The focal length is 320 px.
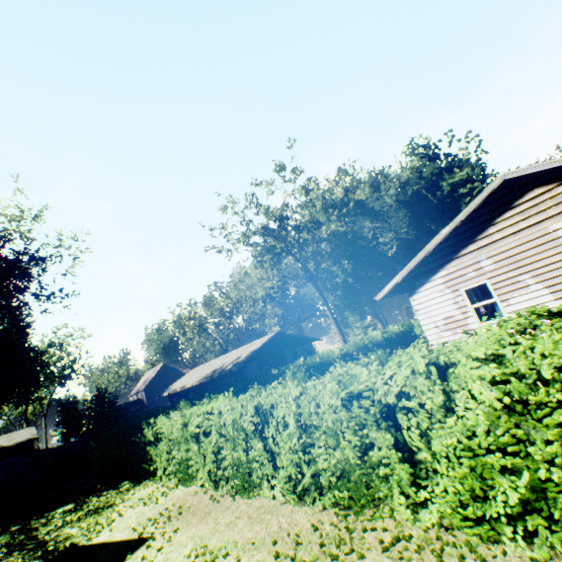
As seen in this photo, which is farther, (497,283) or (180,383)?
(180,383)

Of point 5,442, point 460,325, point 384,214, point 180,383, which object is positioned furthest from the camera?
point 384,214

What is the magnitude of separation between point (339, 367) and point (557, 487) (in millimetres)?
4495

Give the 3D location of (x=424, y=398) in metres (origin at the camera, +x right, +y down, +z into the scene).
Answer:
(2.02, 1.66, 4.57)

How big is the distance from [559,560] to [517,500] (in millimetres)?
582

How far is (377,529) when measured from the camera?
4.94 metres

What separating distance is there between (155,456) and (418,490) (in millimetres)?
10611

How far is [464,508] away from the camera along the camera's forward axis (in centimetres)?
439

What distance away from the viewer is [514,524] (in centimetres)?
403

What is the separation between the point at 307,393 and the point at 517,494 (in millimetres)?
3751

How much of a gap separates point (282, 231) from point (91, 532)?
108 feet

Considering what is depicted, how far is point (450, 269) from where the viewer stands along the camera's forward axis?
521 inches

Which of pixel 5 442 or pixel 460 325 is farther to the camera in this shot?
pixel 5 442

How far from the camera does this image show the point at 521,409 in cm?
374

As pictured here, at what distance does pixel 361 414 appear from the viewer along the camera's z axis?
17.7 ft

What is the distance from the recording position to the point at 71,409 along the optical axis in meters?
42.6

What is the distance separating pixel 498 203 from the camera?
39.1ft

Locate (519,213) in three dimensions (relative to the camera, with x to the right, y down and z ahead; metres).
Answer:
(8.36, -2.37, 11.52)

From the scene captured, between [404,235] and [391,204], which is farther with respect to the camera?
[391,204]

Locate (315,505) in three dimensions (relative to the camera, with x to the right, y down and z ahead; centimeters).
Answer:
(65, 428, 606)

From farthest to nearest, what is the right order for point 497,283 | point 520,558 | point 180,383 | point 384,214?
point 384,214, point 180,383, point 497,283, point 520,558

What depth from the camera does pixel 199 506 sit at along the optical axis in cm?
832

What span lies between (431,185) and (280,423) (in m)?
74.2
